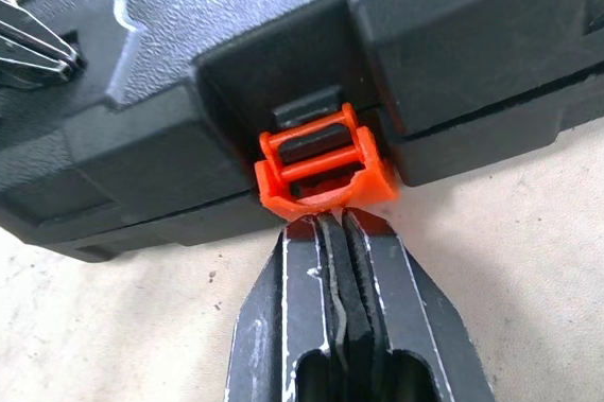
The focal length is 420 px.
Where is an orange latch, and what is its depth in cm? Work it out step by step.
Location: (369, 182)
Edge pixels: (256, 176), (377, 149)
Apparent span = sqrt((377 - 256)^2 + (176 - 149)^2) = 124 px
Physical span ≈ 2.8 cm
Depth = focal length * physical span / apparent span = 420 * 2.8 / 124 = 9.5 cm
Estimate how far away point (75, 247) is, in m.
0.142
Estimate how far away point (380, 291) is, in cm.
6.5
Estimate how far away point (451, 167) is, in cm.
10.5
